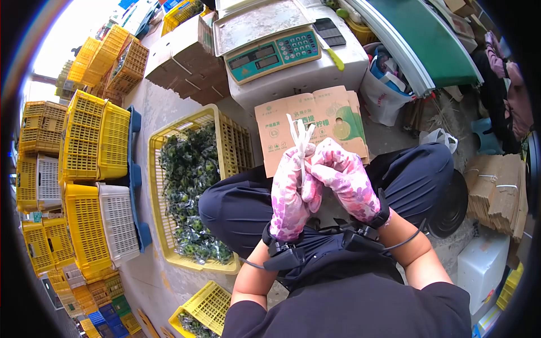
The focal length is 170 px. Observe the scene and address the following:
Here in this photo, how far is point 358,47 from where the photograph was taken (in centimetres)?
44.2

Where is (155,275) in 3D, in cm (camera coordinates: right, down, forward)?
(-107.6, 90.2, 108.6)

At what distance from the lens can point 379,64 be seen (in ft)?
1.720

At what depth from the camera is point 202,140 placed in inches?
29.74

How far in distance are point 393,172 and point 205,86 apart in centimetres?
88.3

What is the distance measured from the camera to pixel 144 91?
1213 millimetres

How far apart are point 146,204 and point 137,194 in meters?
0.126

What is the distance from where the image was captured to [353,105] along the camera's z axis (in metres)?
0.440

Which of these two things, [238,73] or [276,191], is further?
[238,73]

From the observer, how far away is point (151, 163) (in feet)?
2.189

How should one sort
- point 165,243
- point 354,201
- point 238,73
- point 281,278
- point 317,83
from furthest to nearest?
point 165,243
point 317,83
point 238,73
point 281,278
point 354,201

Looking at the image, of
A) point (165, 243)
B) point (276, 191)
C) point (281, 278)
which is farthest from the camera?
point (165, 243)

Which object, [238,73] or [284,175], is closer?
[284,175]

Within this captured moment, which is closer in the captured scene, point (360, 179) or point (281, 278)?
point (360, 179)

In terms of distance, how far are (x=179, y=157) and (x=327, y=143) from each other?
0.730m

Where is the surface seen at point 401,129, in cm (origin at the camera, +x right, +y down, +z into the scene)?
(65.4, -23.7, 70.6)

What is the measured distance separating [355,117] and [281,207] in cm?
36.0

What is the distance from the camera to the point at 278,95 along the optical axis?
23.72 inches

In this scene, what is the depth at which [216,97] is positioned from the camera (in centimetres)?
85.9

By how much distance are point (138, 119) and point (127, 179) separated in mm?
555

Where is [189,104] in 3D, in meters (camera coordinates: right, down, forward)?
(-0.588, -0.483, 1.016)

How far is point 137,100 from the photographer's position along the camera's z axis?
1246 mm

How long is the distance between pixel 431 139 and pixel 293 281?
2.314 ft
